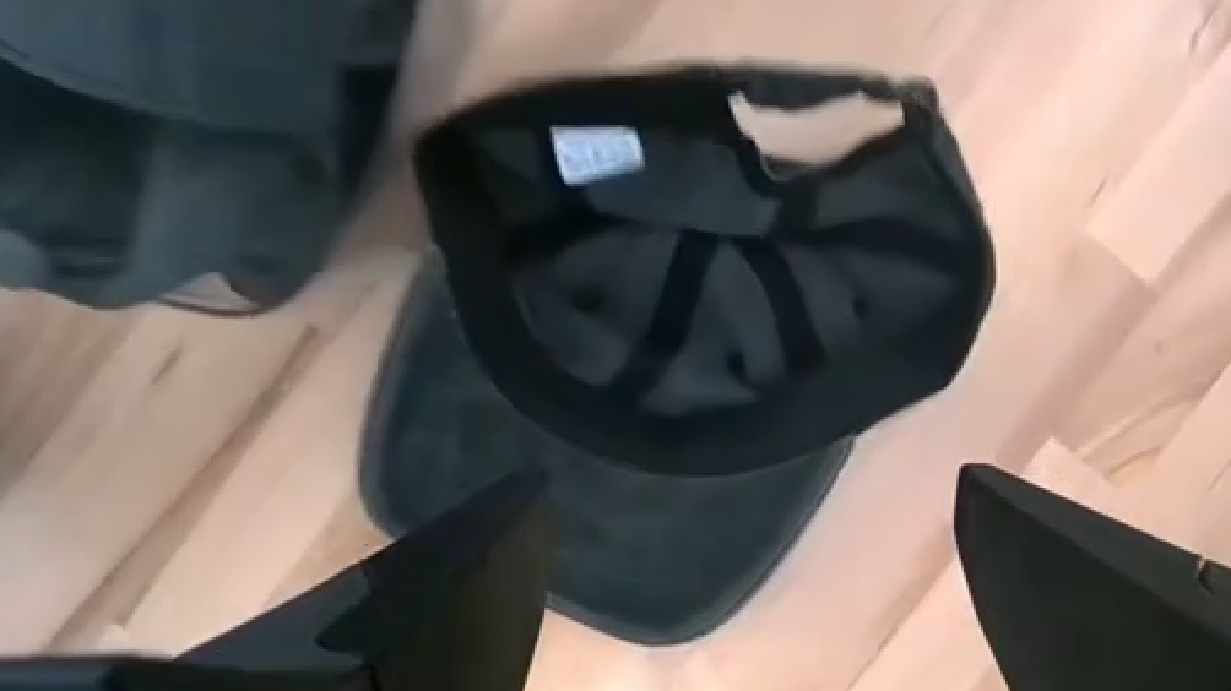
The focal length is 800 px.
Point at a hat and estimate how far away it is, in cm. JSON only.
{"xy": [712, 297], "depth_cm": 32.7}
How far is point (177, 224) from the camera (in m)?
0.20
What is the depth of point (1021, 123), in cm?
34.3
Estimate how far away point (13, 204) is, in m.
0.21
